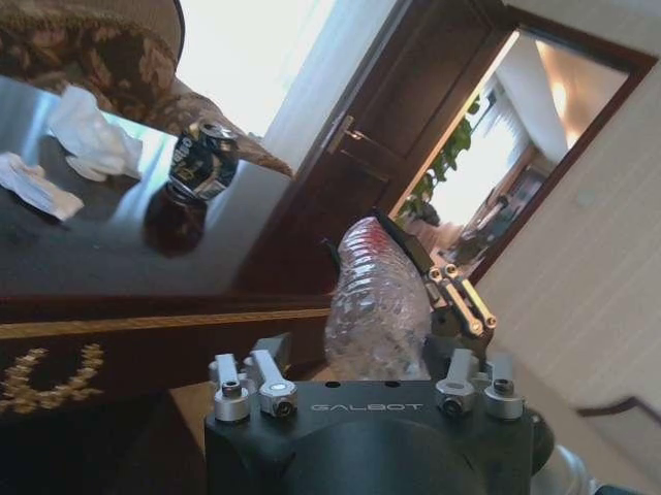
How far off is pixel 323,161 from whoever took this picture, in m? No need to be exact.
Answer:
~2.35 m
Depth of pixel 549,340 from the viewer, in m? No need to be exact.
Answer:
~2.21 m
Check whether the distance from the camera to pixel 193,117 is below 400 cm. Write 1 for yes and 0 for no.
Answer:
1
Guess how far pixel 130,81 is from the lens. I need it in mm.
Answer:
~1510 mm
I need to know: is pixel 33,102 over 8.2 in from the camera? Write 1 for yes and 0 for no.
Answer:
1
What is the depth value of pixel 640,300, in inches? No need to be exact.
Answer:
~77 in
